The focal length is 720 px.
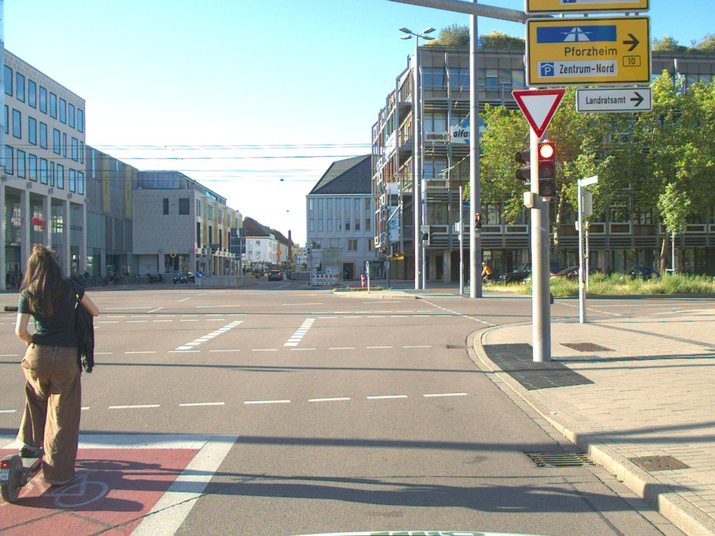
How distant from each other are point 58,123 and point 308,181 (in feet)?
173

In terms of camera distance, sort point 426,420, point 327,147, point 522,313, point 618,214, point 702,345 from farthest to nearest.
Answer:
1. point 618,214
2. point 327,147
3. point 522,313
4. point 702,345
5. point 426,420

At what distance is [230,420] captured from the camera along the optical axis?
7160mm

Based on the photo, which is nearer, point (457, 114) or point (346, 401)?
point (346, 401)

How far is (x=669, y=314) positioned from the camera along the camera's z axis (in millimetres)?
20669

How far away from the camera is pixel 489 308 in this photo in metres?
23.5

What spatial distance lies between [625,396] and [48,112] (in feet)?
261

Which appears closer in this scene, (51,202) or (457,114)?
(457,114)

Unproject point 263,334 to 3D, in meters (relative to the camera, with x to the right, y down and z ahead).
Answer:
(-2.05, 1.38, 15.85)

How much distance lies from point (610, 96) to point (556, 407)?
17.5 feet

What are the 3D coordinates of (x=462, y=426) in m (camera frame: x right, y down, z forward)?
(1.01, 1.46, 6.92)

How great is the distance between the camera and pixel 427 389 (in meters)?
8.89

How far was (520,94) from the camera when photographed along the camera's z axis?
1113 centimetres

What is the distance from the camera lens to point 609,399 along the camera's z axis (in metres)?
7.89

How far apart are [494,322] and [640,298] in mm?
12381

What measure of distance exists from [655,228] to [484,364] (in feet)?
207

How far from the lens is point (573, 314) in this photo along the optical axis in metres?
21.6

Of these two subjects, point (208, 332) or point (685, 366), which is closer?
point (685, 366)

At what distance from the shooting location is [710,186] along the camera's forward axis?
55.4 metres

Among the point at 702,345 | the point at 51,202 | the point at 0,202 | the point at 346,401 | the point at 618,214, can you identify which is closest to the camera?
the point at 346,401

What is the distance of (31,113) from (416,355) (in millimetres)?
71190

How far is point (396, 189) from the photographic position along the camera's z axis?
66.9 meters

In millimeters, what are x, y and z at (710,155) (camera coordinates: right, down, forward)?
(27815, -8437, 55710)
